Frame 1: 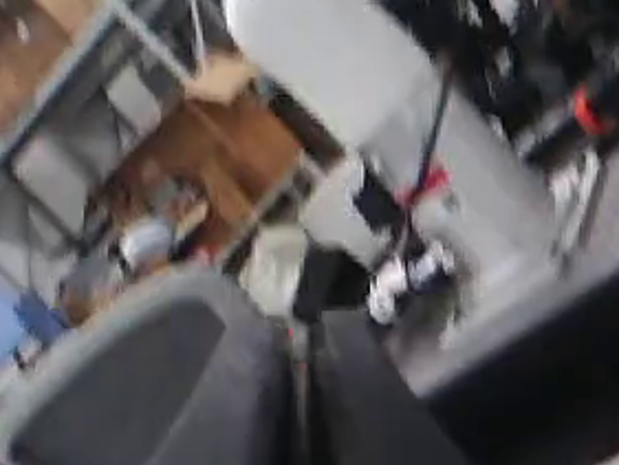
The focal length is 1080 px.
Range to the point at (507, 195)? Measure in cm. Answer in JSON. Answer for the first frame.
{"estimate_cm": 83.1}
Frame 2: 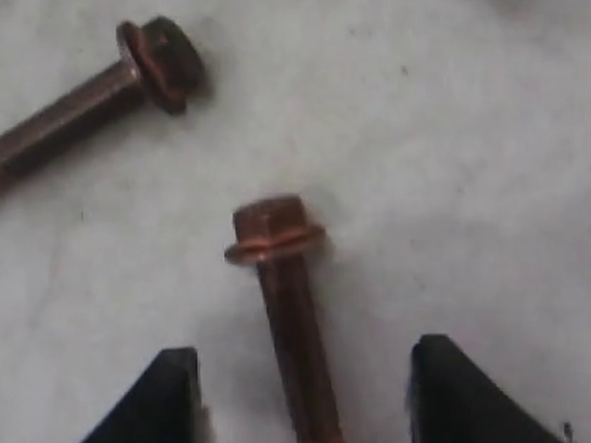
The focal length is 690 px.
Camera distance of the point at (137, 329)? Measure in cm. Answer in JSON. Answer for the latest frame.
{"estimate_cm": 14.9}
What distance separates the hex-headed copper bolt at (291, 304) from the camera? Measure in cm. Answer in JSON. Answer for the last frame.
{"estimate_cm": 13.8}
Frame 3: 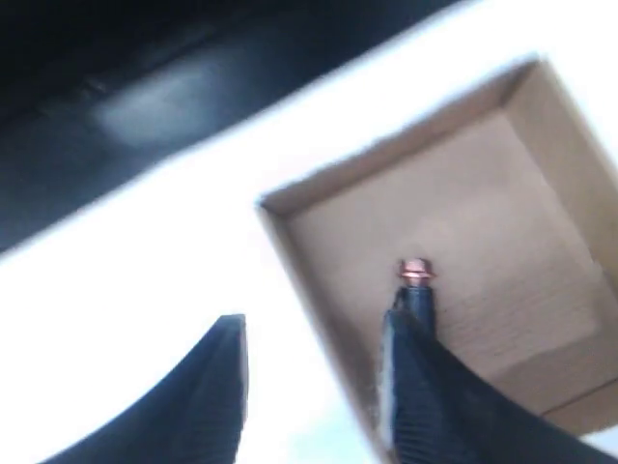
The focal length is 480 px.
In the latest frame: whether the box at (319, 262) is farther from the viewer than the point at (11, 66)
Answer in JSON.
{"estimate": false}
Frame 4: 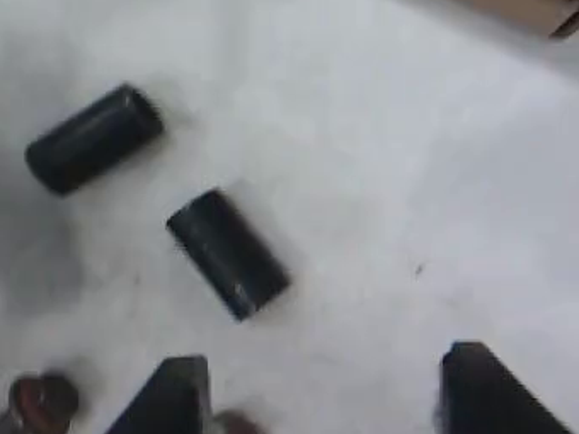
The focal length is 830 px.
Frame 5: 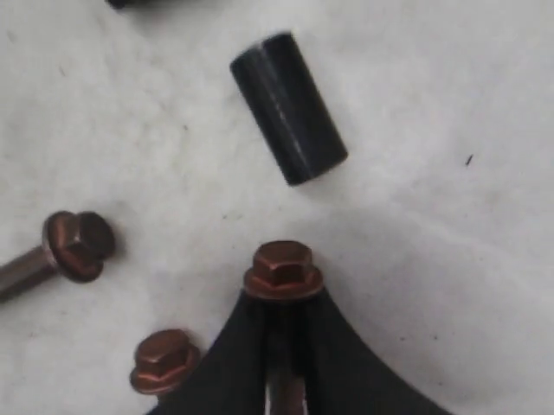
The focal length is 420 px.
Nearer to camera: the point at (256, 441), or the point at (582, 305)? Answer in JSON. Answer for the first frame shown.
{"estimate": "point at (256, 441)"}
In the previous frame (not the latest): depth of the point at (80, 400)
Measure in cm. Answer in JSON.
{"estimate_cm": 23.8}
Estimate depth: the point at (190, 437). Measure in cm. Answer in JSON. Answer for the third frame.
{"estimate_cm": 6.9}
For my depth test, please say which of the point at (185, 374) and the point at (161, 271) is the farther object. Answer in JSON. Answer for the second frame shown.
{"estimate": "point at (161, 271)"}
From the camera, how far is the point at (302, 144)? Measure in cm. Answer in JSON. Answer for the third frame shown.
{"estimate_cm": 35.8}
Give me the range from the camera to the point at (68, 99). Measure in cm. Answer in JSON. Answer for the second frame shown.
{"estimate_cm": 13.9}
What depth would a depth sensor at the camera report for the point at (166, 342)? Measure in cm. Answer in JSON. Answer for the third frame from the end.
{"estimate_cm": 34.0}
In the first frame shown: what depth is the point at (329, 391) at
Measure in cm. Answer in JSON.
{"estimate_cm": 10.5}
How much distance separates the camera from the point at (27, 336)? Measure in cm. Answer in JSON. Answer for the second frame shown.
{"estimate_cm": 15.2}
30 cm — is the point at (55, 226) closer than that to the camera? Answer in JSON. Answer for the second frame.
{"estimate": true}
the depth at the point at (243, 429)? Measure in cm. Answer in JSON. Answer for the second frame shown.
{"estimate_cm": 14.9}
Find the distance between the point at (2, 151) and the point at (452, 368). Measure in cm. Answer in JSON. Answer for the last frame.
{"estimate_cm": 18.1}
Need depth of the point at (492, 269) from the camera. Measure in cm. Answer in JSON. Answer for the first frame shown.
{"estimate_cm": 85.7}
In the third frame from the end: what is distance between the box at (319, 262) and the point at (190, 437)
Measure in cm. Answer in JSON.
{"estimate_cm": 26.9}
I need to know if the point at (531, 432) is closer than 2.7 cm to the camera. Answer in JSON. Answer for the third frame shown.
{"estimate": false}
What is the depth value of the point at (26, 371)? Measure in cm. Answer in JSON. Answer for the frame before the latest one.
{"estimate_cm": 24.0}
